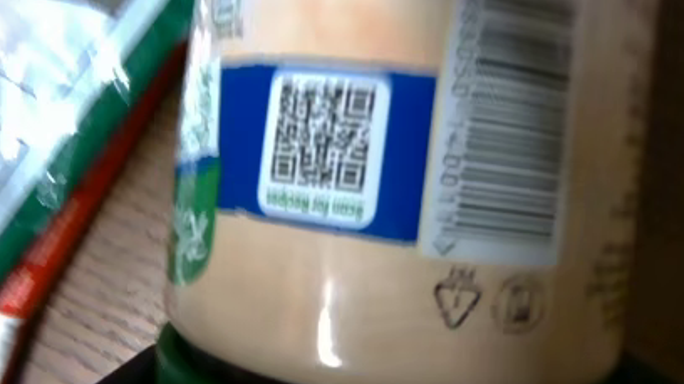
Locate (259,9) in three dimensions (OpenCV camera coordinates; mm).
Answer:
(-10, -22, 65)

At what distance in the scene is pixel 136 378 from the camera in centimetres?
8.3

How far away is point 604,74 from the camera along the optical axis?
0.216 feet

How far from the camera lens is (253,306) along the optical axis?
0.215ft

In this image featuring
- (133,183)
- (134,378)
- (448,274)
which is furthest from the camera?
(133,183)

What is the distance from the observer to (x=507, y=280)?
0.063 metres

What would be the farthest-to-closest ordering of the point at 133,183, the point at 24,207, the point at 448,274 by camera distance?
the point at 133,183
the point at 24,207
the point at 448,274

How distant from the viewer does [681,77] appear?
111 mm

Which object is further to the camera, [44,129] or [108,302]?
[108,302]

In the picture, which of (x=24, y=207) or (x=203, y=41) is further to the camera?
(x=24, y=207)

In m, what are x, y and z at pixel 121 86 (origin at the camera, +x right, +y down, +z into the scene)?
(-0.040, -0.019, 0.099)

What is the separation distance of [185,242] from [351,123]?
0.029 metres

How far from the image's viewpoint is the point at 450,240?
6.1 centimetres

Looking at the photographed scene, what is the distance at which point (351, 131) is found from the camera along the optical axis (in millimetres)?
62

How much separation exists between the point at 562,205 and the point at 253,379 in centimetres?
4.3

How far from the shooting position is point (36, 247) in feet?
0.374

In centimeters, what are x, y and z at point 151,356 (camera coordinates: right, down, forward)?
(-3.1, 2.7, 8.9)

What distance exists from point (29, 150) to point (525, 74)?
3.40 inches

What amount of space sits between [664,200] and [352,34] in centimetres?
8.6

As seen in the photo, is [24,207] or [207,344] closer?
[207,344]

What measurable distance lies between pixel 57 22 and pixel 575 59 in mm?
82

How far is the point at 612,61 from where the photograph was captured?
0.066 meters

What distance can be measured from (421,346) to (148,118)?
3.31 inches
